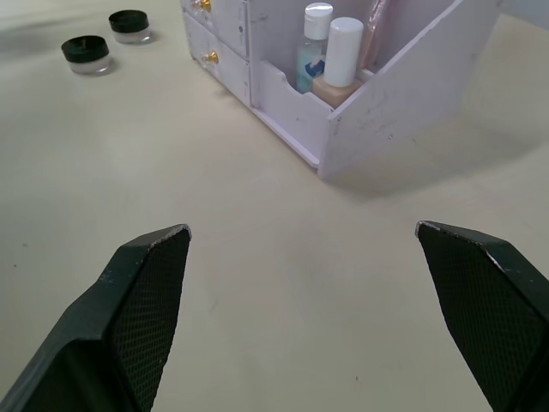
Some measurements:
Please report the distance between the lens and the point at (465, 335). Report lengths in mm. 78 millimeters
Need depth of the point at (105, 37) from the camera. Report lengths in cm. 47.3 centimeters
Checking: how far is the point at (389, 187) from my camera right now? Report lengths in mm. 296 millimeters
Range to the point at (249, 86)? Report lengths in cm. 33.5 centimeters
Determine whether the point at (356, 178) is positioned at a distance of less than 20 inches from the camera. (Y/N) Y
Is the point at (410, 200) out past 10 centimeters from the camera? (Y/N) Y
